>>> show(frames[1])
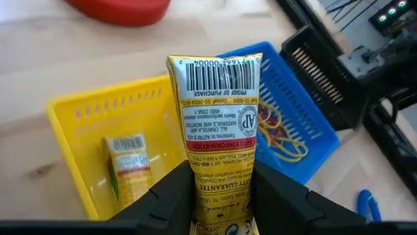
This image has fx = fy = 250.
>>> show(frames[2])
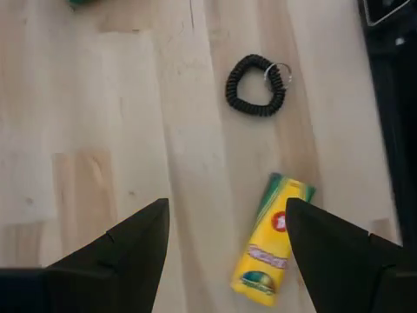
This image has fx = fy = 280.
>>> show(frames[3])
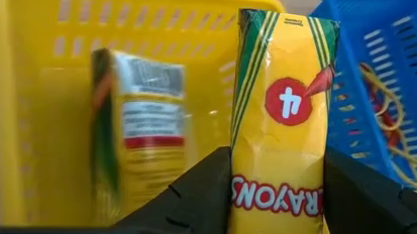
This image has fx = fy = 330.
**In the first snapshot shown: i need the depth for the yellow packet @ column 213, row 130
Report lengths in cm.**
8.3 cm.

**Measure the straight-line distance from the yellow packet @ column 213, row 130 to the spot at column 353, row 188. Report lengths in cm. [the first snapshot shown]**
36.4 cm.

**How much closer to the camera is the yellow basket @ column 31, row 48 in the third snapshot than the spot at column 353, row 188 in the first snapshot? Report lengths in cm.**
22.9 cm.

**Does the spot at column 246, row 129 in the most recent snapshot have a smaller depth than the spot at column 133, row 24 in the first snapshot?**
Yes.

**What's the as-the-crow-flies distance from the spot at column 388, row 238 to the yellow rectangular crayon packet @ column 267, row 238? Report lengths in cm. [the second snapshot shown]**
11.9 cm.

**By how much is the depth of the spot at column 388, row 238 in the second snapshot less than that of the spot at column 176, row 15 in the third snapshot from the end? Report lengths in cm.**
10.1 cm.

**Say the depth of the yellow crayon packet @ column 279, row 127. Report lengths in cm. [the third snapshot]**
9.6 cm.

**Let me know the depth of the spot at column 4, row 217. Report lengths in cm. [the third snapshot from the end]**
16.2 cm.

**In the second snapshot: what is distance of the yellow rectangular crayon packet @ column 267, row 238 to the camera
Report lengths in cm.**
20.8 cm.

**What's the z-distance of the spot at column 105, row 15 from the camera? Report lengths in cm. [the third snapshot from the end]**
27.2 cm.

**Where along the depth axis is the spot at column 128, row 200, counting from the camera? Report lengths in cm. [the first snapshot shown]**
16.8 cm.

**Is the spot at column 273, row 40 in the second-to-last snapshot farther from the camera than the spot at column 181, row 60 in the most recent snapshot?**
Yes.

